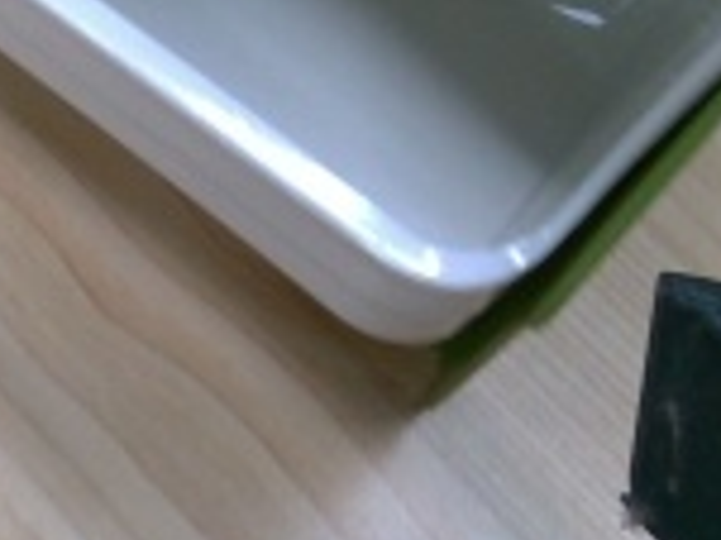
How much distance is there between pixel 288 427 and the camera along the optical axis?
188mm

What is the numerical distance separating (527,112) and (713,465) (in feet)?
0.504

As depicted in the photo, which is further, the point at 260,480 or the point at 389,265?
the point at 260,480

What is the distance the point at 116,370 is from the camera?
0.182 m

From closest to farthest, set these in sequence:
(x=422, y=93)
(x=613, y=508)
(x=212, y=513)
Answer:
1. (x=212, y=513)
2. (x=613, y=508)
3. (x=422, y=93)

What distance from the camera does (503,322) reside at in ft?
0.508

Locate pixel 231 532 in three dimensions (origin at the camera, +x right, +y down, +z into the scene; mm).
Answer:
(-22, 45, 176)

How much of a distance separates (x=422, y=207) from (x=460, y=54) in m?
0.044

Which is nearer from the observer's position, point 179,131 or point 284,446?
point 179,131

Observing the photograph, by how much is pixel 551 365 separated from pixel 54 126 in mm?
109

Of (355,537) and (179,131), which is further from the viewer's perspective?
(355,537)

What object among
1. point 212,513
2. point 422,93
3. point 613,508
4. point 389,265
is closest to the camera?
point 389,265

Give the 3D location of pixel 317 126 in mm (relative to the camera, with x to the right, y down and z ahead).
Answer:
(-10, -30, 218)

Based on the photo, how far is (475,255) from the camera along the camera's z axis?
0.135m

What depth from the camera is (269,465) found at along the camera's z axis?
0.602 ft

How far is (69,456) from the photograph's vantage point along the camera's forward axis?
0.566 ft

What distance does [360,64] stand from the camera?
0.230 m

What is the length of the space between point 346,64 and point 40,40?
0.096 m

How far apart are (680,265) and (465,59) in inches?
2.51

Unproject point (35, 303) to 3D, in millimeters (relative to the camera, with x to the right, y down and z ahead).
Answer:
(-59, 6, 183)

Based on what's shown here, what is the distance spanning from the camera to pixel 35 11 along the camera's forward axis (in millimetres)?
137

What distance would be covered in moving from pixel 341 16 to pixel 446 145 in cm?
3.9

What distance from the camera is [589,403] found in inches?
8.31
